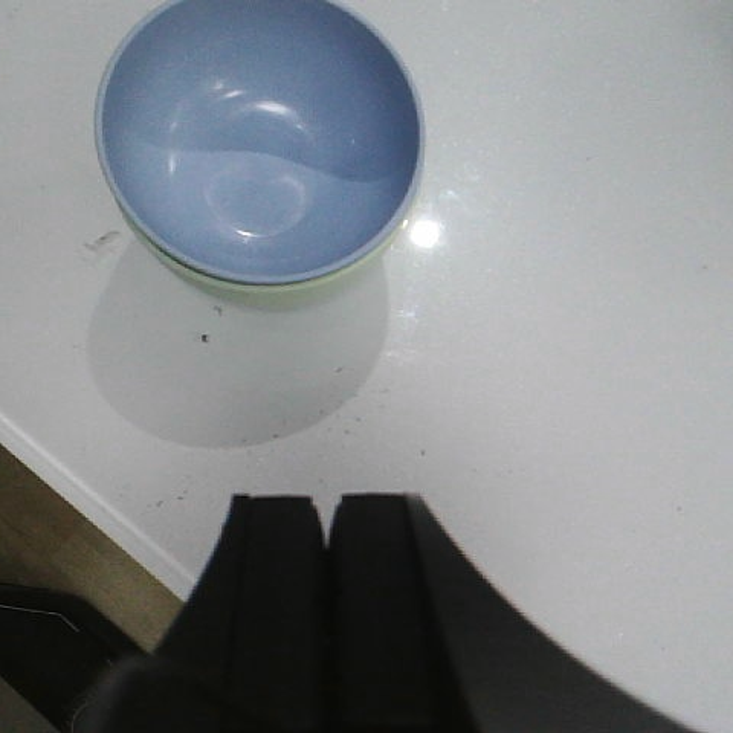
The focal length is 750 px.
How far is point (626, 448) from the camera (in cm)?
33.3
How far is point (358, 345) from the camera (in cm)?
35.2
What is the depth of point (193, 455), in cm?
33.1
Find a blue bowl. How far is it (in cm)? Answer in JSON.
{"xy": [261, 129], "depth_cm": 36.6}
